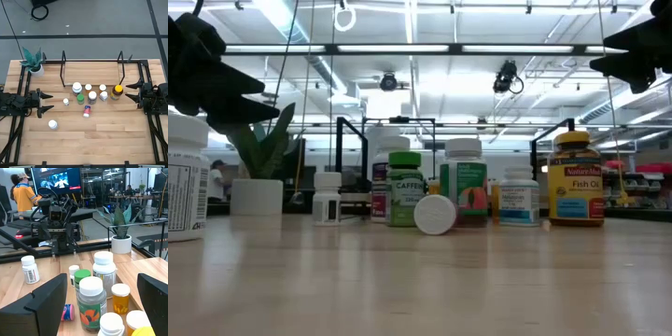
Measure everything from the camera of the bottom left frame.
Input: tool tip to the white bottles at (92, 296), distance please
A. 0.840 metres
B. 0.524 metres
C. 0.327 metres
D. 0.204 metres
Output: D. 0.204 metres
